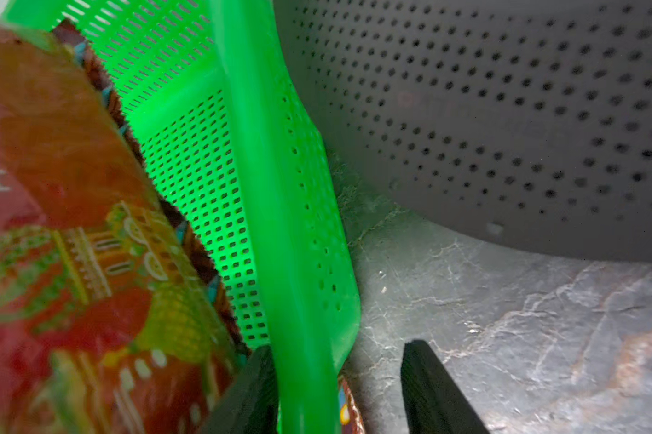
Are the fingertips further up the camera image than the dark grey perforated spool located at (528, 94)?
No
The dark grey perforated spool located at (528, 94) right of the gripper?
Yes
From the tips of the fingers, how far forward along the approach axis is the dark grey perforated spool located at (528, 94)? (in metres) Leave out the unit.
0.02
